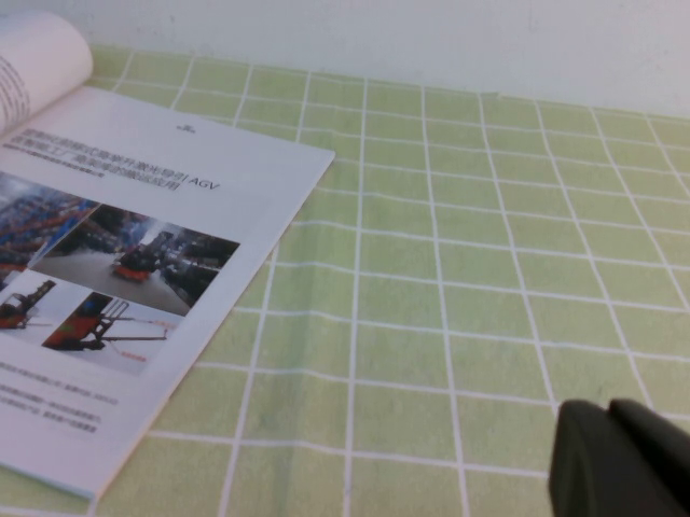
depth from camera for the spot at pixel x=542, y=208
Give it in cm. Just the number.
43.2

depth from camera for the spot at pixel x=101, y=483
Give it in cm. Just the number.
25.2

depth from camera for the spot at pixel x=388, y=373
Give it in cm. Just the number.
30.9

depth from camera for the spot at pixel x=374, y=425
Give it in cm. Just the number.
28.5

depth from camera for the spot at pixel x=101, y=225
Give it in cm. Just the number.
36.8

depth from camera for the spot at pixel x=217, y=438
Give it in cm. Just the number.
27.2

